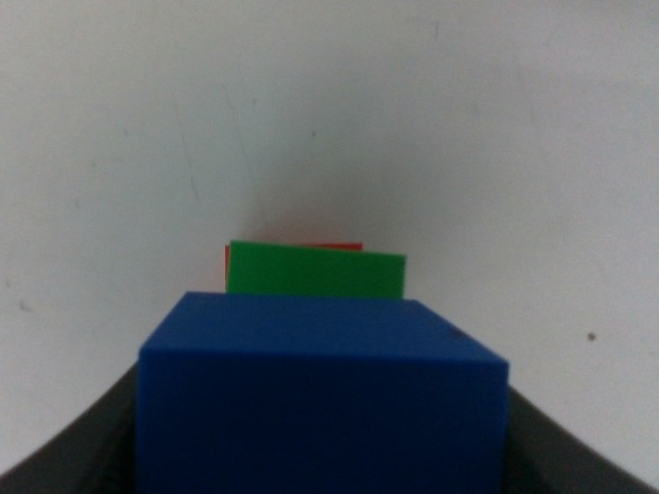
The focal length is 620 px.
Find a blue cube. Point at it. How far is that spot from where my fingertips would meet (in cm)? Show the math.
Where the fingertips would meet: at (295, 417), depth ≈ 11.9 cm
Blue cube: at (321, 400), depth ≈ 9.4 cm
Forward = object depth − fingertip depth = 9.4 − 11.9 = -2.5 cm
Right of the fingertips ≈ 0.2 cm
Down from the fingertips ≈ -0.9 cm
Distance = √(forward² + right² + down²) = √((-2.5)² + 0.2² + (-0.9)²) = 2.7 cm
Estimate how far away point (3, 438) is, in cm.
25.5
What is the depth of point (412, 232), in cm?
27.5
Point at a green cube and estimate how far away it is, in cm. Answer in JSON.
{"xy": [315, 269], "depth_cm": 17.8}
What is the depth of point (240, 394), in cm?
9.4
